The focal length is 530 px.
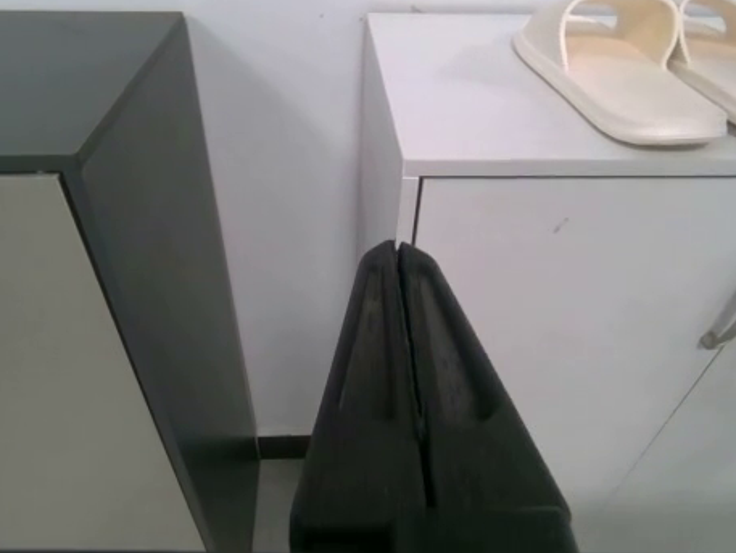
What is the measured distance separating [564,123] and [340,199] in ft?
0.912

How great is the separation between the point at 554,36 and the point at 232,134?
27.3 cm

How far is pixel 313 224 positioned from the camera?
0.515 m

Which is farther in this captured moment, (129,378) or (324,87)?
(324,87)

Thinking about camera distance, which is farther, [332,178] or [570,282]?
[332,178]

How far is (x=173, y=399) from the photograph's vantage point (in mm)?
338

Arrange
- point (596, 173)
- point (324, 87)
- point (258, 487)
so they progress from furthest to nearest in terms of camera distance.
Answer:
1. point (258, 487)
2. point (324, 87)
3. point (596, 173)

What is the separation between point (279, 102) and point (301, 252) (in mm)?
159

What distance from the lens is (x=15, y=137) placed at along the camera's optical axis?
8.76 inches

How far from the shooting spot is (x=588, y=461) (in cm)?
39.6

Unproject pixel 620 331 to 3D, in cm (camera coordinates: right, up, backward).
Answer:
(14.1, -3.1, -29.6)

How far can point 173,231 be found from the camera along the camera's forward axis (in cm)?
34.9

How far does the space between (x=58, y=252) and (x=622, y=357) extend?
307 mm

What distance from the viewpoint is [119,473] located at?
1.170ft

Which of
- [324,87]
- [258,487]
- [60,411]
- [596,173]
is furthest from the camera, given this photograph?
[258,487]

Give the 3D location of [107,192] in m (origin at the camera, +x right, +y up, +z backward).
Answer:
(-0.122, 0.039, -0.242)

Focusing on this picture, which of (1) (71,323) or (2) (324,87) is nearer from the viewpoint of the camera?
(1) (71,323)

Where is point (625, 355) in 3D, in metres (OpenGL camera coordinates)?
(0.151, -0.047, -0.312)

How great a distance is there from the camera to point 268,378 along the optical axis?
669 mm

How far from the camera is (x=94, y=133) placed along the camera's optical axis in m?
0.232

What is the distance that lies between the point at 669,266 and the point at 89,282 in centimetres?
28.5

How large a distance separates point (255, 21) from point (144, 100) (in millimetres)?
137

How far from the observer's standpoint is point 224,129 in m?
0.443
